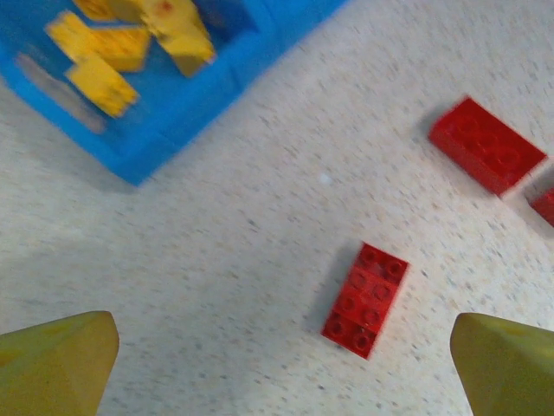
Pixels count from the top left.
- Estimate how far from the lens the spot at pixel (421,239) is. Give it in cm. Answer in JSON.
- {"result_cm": 22.7}
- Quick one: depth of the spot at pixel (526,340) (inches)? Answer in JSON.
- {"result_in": 2.8}
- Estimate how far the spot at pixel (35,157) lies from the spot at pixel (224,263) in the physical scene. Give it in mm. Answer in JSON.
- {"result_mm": 218}
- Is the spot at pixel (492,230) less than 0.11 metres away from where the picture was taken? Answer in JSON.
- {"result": false}
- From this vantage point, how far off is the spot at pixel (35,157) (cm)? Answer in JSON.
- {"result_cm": 31.4}
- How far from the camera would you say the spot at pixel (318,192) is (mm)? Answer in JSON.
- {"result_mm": 251}
